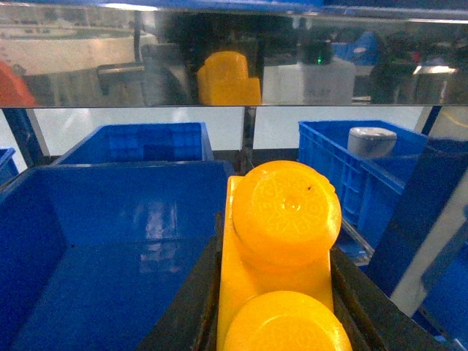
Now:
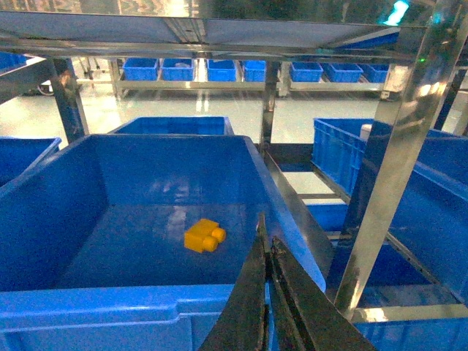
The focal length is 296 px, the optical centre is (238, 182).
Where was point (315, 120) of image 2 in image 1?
[301, 124]
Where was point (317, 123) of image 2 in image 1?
[303, 128]
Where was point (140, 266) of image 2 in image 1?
[103, 338]
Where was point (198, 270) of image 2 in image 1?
hidden
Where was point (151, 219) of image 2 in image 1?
[118, 264]
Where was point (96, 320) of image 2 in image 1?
out of view
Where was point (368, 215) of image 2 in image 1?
hidden
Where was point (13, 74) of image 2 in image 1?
out of view
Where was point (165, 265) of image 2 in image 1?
[135, 333]
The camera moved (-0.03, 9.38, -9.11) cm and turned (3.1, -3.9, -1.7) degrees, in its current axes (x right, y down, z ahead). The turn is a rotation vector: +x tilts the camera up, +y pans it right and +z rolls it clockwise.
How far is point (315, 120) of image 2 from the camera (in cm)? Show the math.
In image 1: (301, 124)
Lens distortion: small
Without the rotation = (301, 124) rotated by (-3.1, 3.9, 1.7) degrees = (323, 142)
Shift in y = 142 - 120 = 22 px
Pixels from centre = 142 - 182 = -40 px
Depth = (focal length * move down - pixels from centre * move ahead) / shift = (296 * 9.38 - (-40) * (-9.11)) / 22 = (2776.48 - 364.4) / 22 = 2412.08 / 22 = 109.6 cm
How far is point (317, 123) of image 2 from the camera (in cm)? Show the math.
In image 1: (303, 128)
Lens distortion: small
Without the rotation = (303, 128) rotated by (-3.1, 3.9, 1.7) degrees = (325, 146)
Shift in y = 146 - 123 = 23 px
Pixels from centre = 146 - 182 = -36 px
Depth = (focal length * move down - pixels from centre * move ahead) / shift = (296 * 9.38 - (-36) * (-9.11)) / 23 = (2776.48 - 327.96) / 23 = 2448.52 / 23 = 106.5 cm
